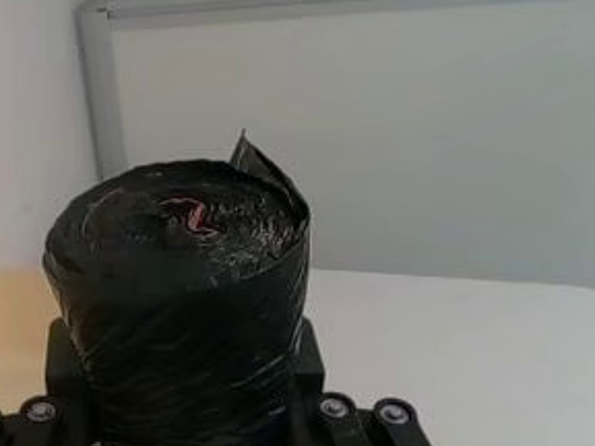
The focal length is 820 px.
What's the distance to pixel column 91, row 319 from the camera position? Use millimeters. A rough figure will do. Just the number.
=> 141
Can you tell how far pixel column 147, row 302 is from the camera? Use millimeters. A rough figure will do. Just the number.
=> 137
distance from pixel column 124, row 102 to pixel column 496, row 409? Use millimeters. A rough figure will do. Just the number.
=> 545
